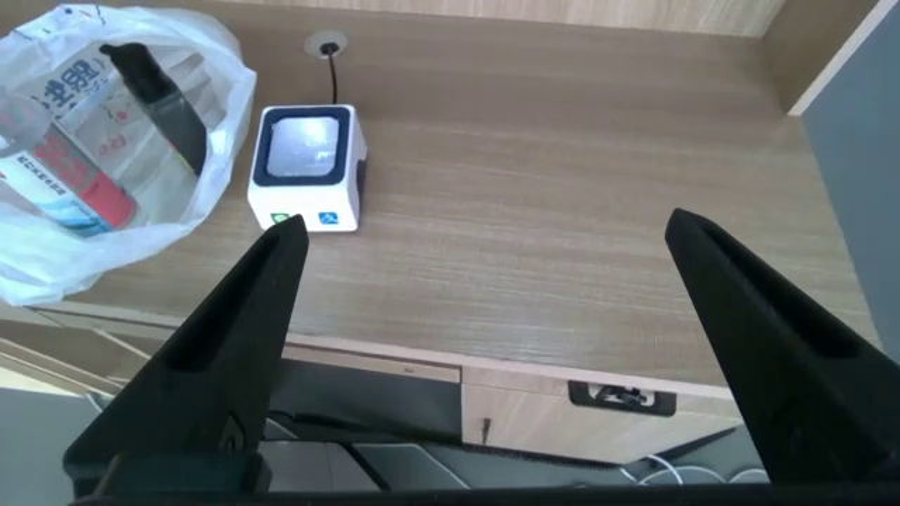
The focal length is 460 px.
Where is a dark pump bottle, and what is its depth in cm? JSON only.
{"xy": [155, 104], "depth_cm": 42.2}
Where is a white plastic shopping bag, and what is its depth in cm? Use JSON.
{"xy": [141, 242], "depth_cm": 41.0}
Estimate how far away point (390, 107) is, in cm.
55.4
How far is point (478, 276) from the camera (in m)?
0.440
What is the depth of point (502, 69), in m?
0.586
